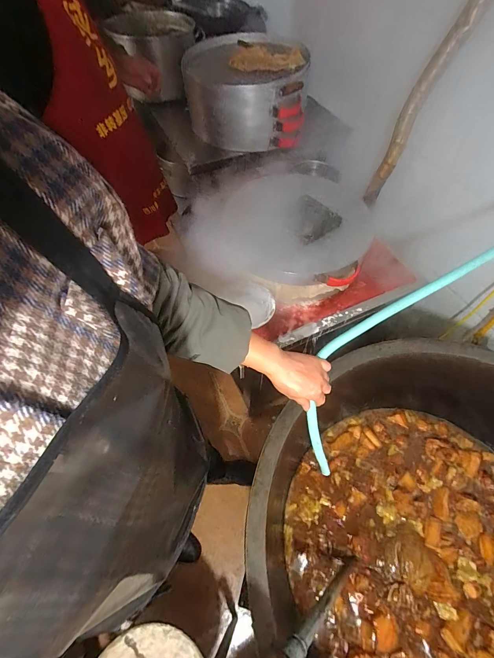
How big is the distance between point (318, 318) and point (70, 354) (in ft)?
2.540

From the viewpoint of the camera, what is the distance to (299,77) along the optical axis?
3.811 feet

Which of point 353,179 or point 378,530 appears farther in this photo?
point 353,179

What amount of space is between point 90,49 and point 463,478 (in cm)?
145.5

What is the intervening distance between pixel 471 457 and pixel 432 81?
1020mm

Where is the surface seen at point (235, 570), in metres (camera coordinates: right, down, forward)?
(-0.042, 0.870, 1.123)

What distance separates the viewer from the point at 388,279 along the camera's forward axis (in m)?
0.979

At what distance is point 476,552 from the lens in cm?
69.7

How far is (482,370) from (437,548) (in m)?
0.411

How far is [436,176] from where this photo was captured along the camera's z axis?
110.9 cm

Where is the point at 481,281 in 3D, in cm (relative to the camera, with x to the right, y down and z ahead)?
(77.5, -15.7, 103.2)

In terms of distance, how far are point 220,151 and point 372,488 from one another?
4.162 ft

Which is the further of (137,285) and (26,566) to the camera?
(137,285)

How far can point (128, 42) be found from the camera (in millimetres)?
1209

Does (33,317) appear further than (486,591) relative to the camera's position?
No

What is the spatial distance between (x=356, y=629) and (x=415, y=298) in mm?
671

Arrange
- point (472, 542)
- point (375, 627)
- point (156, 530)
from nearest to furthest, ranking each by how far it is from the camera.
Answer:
point (156, 530)
point (375, 627)
point (472, 542)

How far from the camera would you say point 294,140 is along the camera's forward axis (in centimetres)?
118.2

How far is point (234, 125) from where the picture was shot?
1152 millimetres

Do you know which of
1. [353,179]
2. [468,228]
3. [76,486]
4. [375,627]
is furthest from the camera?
[353,179]

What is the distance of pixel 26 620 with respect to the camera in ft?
0.594

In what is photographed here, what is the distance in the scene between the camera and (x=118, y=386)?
0.740 feet

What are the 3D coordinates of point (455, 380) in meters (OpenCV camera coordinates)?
(0.499, 0.124, 0.747)
